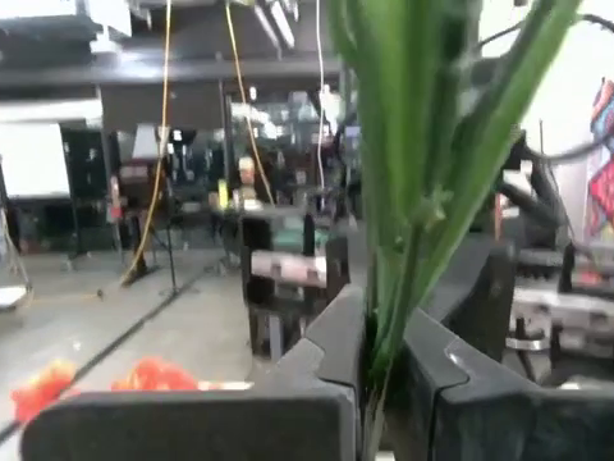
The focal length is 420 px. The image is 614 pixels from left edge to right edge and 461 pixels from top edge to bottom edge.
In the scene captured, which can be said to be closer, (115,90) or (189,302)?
(189,302)

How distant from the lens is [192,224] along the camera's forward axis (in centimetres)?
446.6

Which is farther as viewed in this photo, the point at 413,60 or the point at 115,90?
the point at 115,90

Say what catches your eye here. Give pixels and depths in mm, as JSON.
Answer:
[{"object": "green stems", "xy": [389, 325], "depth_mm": 78}]

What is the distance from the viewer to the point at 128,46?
444.5 centimetres

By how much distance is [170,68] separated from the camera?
4435mm

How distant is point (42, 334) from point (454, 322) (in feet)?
12.38

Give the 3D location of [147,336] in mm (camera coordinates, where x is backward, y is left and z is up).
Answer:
(-3077, 1157, -772)

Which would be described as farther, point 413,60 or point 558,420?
point 413,60

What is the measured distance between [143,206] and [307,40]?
2345 millimetres

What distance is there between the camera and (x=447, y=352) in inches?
2.67

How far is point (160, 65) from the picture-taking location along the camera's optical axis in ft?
14.58

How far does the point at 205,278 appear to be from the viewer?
14.246ft

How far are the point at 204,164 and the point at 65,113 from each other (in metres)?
1.61

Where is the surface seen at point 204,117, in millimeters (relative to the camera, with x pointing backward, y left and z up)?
(-4480, 1086, 1203)

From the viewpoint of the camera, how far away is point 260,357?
8.787ft

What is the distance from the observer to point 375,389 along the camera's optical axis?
8.4 centimetres
